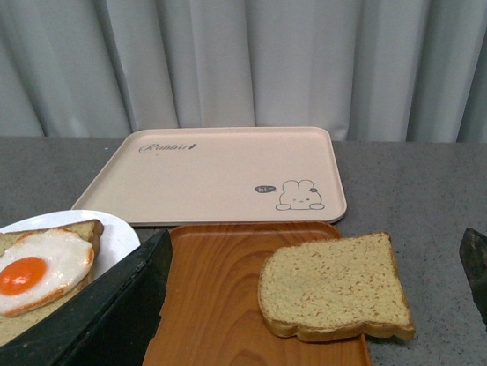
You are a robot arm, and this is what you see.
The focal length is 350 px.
Input: If the plate @ column 118, row 240 must leave the photo by the nearest side, which way does it travel, left or right?
Output: left
Input: If the frame stays fixed, which way must the picture move to put the plate @ column 118, row 240 in the centre, left or right?
Output: right
